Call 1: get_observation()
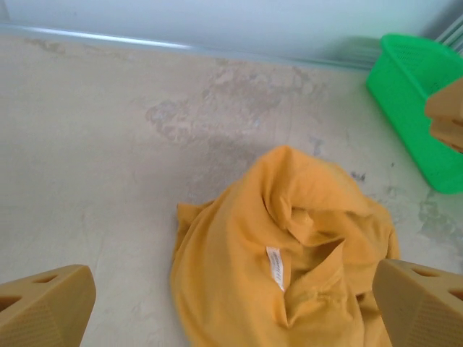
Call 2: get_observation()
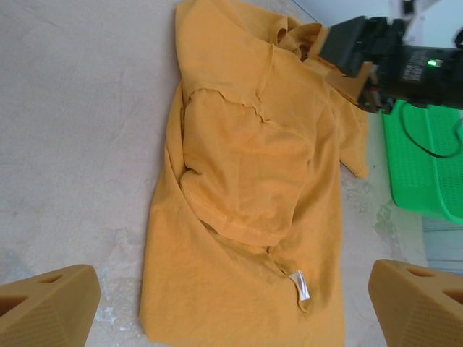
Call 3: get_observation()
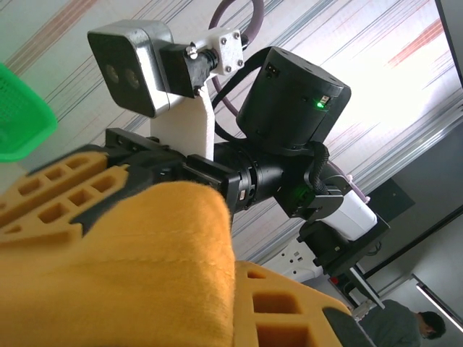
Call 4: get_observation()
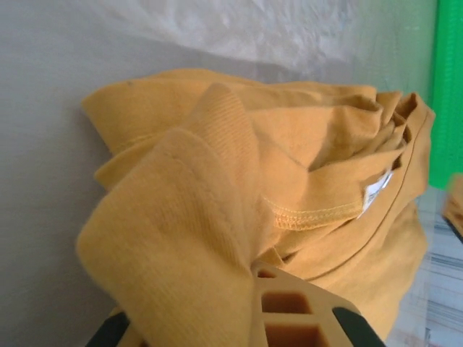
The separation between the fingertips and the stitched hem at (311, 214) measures 4.0 cm.
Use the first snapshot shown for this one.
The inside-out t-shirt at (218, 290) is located 19.1 cm from the end effector's fingertips.
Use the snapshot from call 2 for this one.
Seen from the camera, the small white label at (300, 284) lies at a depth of 32.8 cm.
